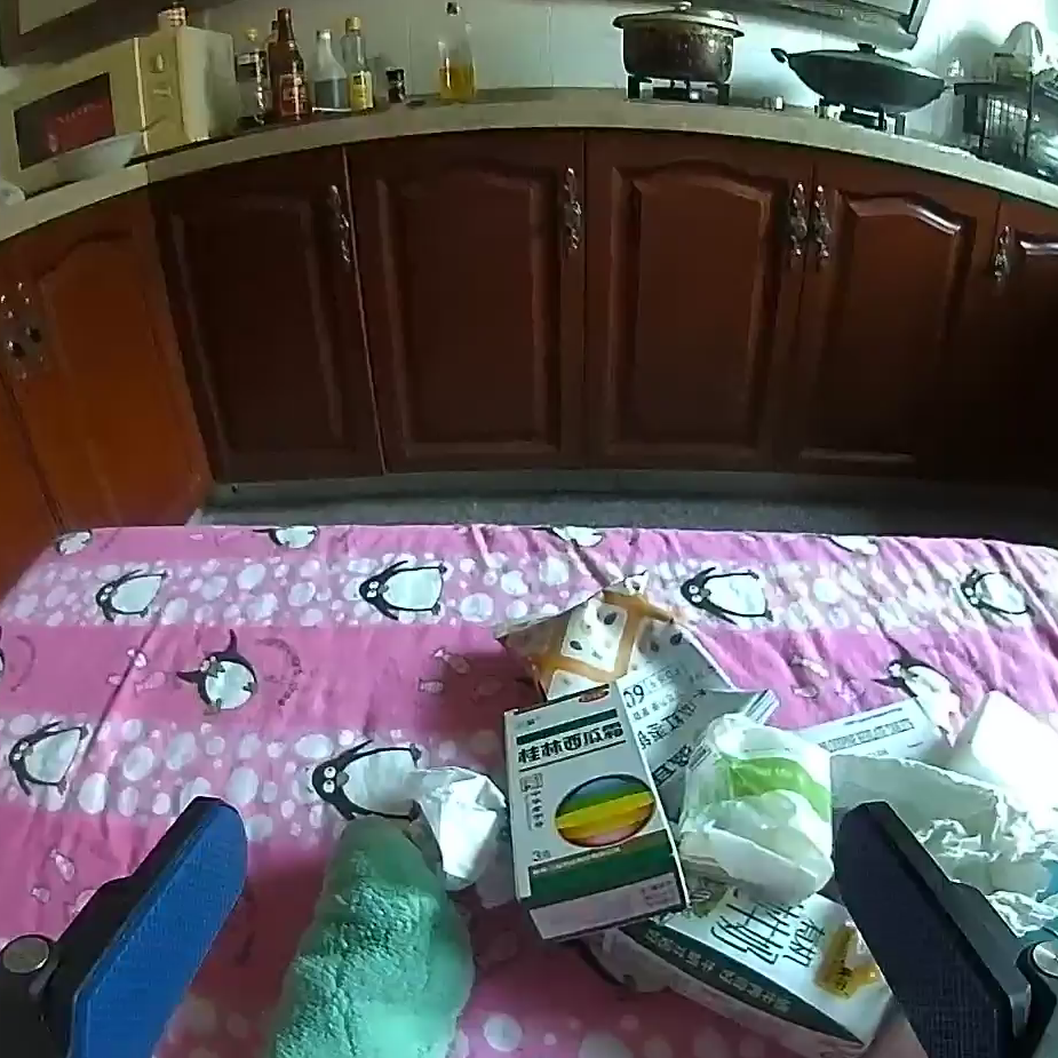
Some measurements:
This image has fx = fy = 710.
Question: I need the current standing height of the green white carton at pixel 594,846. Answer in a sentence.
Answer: As it sits, the green white carton at pixel 594,846 is 0.070 m tall.

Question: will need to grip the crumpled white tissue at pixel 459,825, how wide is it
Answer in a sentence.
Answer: The real width of the crumpled white tissue at pixel 459,825 is roughly 0.032 m.

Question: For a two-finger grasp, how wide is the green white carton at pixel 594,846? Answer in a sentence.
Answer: The true width of the green white carton at pixel 594,846 is 0.050 m.

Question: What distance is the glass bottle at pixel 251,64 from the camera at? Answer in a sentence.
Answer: The depth at the glass bottle at pixel 251,64 is 1.028 m.

